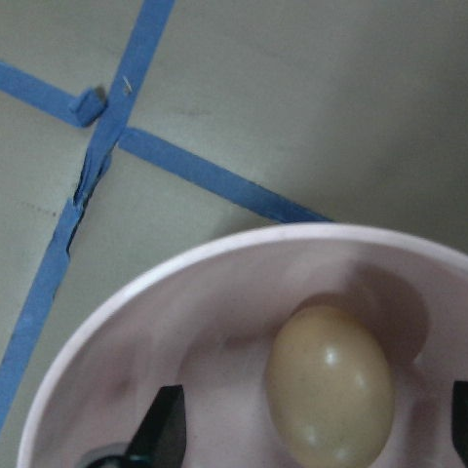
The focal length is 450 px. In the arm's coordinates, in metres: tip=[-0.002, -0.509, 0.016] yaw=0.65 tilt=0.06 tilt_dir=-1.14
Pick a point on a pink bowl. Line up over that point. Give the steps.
Pink bowl: pixel (194, 324)
Where the gripper would land: (315, 397)
Gap right in the picture: about -0.042 m
Gap up in the picture: about 0.027 m
Picture right, in the arm's axes = (cos(yaw), sin(yaw)) = (cos(0.65), sin(0.65)) = (0.796, 0.605)
Picture up, in the arm's axes = (-sin(yaw), cos(yaw)) = (-0.605, 0.796)
Move = gap right * picture right + gap up * picture up = -0.042 * (0.796, 0.605) + 0.027 * (-0.605, 0.796) = (-0.050, -0.004) m
New position = tip + move = (-0.002, -0.509) + (-0.050, -0.004) = (-0.052, -0.513) m
Length of the move = sqrt((-0.050)^2 + (-0.004)^2) = 0.050 m
Lined up to begin with (within 0.02 m)? 0.050 >= 0.02, so no
